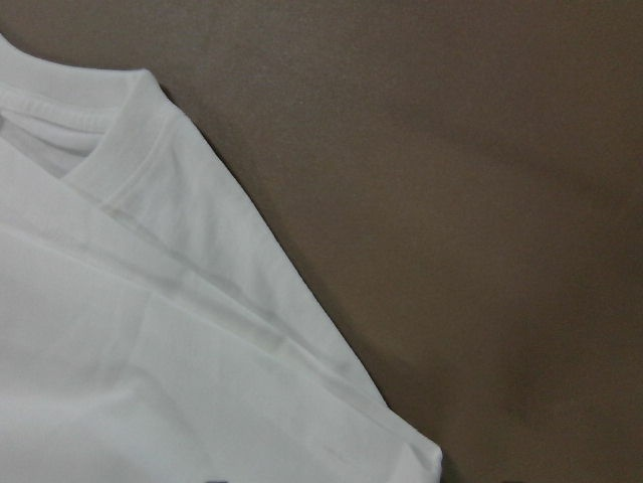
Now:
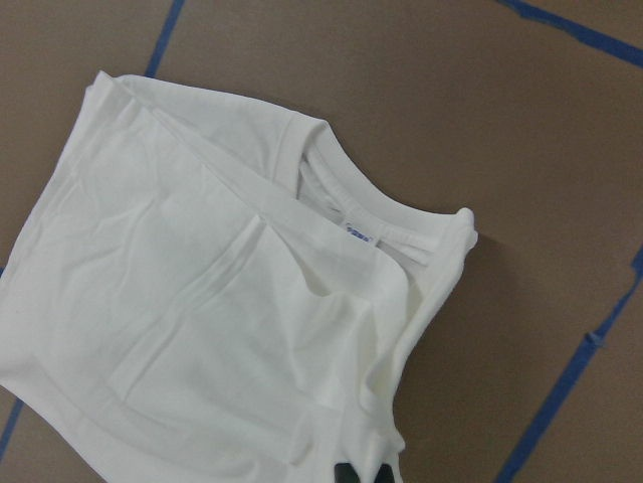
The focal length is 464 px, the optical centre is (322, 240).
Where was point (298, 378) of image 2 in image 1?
out of view
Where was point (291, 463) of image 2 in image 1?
out of view
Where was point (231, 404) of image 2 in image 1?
out of view
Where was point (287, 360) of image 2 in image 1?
out of view
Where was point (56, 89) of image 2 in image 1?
out of view
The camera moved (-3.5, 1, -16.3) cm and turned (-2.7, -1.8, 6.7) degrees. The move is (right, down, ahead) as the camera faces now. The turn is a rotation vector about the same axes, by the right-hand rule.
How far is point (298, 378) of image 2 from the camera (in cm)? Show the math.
In image 1: out of view, so can't triangulate
Estimated depth ~ 30.7 cm
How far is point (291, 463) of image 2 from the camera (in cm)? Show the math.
In image 1: out of view, so can't triangulate
Estimated depth ~ 30.6 cm
